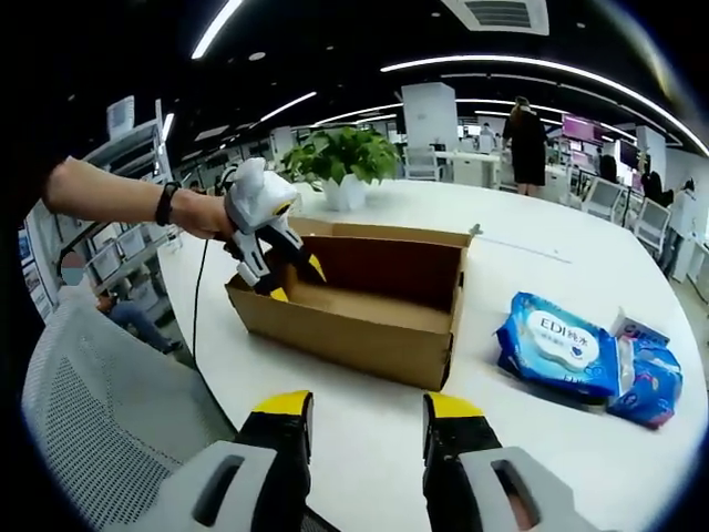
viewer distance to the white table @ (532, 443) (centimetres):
14
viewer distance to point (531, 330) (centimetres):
22
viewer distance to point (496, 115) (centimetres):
409
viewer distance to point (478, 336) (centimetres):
27
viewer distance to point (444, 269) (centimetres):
30
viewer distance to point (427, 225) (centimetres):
59
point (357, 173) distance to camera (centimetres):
65
